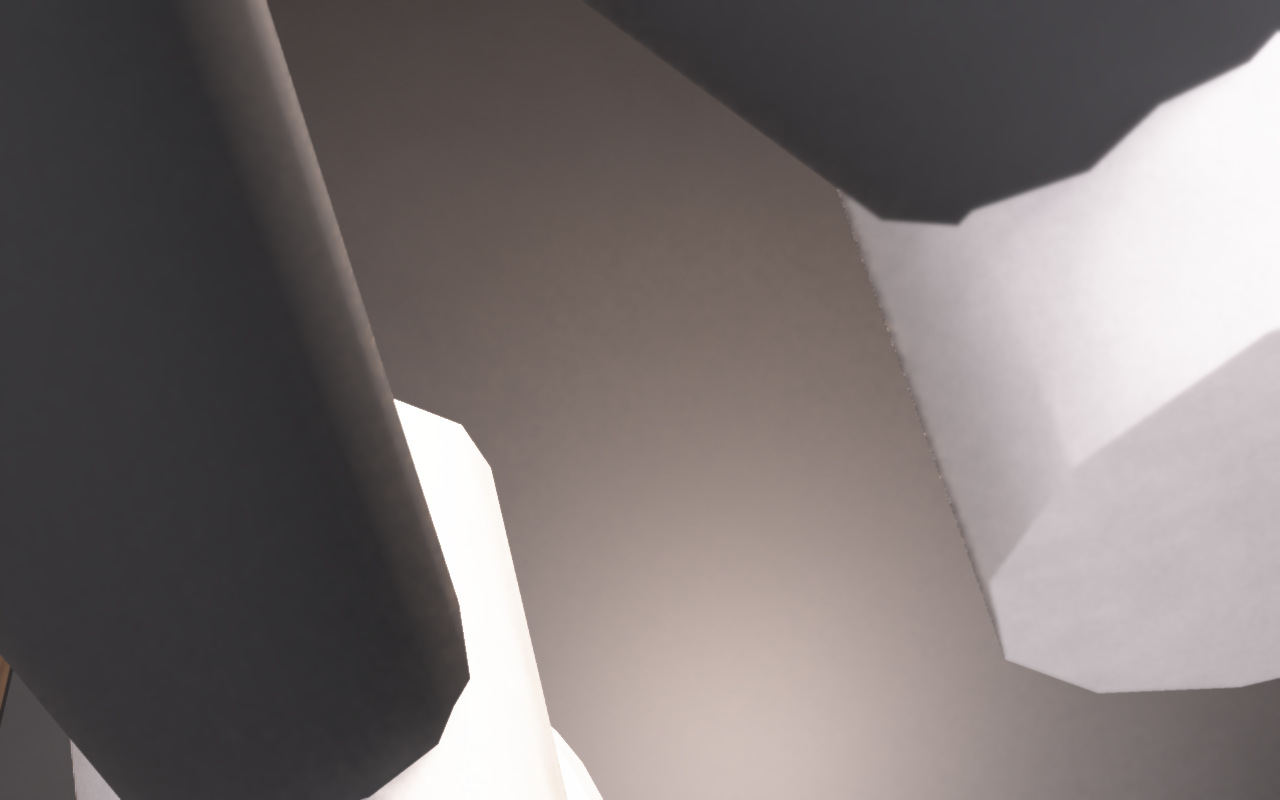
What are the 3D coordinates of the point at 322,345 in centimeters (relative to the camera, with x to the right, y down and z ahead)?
(-4.7, -0.8, 30.9)

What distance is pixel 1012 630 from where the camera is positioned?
9.29 inches

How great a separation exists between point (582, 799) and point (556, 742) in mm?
20

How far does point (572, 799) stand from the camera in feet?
1.945

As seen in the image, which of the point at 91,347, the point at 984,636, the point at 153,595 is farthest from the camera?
the point at 984,636

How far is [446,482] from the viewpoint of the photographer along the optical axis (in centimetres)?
47.4

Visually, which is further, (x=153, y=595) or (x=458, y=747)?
(x=458, y=747)

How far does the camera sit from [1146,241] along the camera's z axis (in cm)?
20.0

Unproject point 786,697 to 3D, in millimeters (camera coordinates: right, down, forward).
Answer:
(46, 93, 646)

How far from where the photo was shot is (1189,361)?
194mm

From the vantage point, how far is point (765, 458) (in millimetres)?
690

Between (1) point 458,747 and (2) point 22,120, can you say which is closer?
(2) point 22,120

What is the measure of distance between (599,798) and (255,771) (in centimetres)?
22.6

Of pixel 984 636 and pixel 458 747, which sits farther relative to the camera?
pixel 984 636

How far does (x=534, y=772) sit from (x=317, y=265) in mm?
179

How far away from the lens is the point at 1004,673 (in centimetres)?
65.0

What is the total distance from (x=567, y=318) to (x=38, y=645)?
397 mm

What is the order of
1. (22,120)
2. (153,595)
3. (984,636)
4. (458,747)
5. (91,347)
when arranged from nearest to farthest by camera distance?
(22,120), (91,347), (153,595), (458,747), (984,636)

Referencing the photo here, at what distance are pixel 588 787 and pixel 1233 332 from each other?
0.428 m

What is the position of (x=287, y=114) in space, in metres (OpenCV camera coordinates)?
(-0.048, -0.039, 0.282)

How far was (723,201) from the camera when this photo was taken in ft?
2.441

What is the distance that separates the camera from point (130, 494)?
0.955ft

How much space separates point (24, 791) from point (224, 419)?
0.382m
